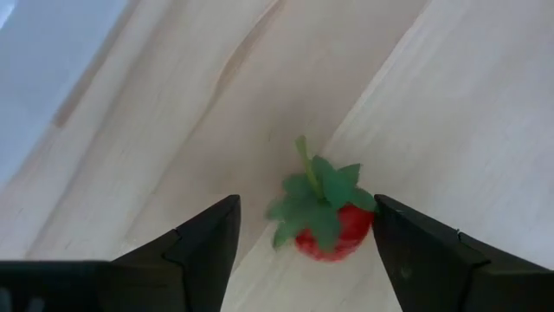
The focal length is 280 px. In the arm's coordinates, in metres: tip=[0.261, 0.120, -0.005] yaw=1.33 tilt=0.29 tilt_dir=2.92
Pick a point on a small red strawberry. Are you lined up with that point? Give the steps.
Small red strawberry: at (325, 219)
Spot straight below the gripper: (305, 207)
Gap right in the picture ≈ 0.007 m
Gap up in the picture ≈ -0.001 m
Picture right, in the arm's axes = (cos(yaw), sin(yaw)) = (cos(1.33), sin(1.33)) = (0.238, 0.971)
Picture up, in the arm's axes = (-sin(yaw), cos(yaw)) = (-0.971, 0.238)
Move = gap right * picture right + gap up * picture up = 0.007 * (0.238, 0.971) + (-0.001) * (-0.971, 0.238) = (0.003, 0.007) m
Target = tip + move = (0.261, 0.120) + (0.003, 0.007) = (0.264, 0.127) m
Length of the move = sqrt(0.003^2 + 0.007^2) = 0.008 m
Lined up (within 0.02 m)? 0.008 < 0.02, so yes
